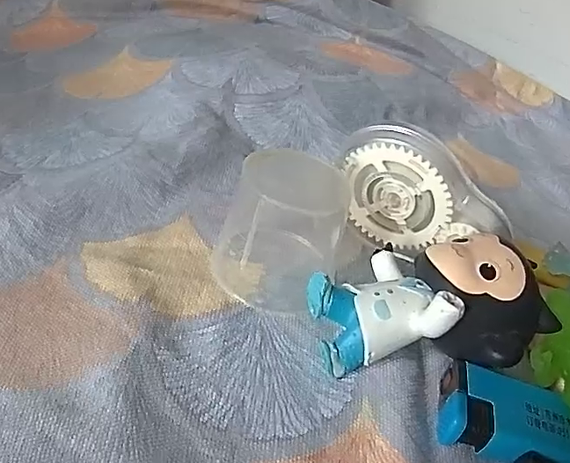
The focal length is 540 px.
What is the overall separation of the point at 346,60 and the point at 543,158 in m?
0.130

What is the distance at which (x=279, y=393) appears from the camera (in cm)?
13.5

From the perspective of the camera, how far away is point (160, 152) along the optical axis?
0.688ft

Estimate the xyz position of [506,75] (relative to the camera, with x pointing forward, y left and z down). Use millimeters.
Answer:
(358, -163, -118)

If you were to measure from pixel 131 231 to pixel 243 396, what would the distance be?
7.0 centimetres

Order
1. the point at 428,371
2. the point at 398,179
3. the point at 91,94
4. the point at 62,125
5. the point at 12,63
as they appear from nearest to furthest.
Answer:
1. the point at 428,371
2. the point at 398,179
3. the point at 62,125
4. the point at 91,94
5. the point at 12,63

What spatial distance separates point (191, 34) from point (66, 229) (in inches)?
6.60

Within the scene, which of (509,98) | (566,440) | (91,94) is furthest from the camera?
(509,98)

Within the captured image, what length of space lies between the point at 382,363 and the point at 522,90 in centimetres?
29.6

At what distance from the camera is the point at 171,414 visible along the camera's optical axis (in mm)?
123

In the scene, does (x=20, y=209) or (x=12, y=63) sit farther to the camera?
(x=12, y=63)

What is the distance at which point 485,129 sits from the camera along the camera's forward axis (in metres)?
0.312

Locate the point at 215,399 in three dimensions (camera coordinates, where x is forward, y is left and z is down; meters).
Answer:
(0.129, 0.017, 0.042)

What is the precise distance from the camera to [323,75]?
0.274m

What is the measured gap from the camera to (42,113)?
0.752 ft

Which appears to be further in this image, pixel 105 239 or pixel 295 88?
pixel 295 88

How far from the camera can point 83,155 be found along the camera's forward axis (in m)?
0.203

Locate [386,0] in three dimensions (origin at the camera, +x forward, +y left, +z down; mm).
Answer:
(400, -89, -185)

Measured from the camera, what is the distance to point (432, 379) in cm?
15.1

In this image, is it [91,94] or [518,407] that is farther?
[91,94]

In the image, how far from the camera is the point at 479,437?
12.9 cm

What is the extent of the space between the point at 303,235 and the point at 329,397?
1.70 inches

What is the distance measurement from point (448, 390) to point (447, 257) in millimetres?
36
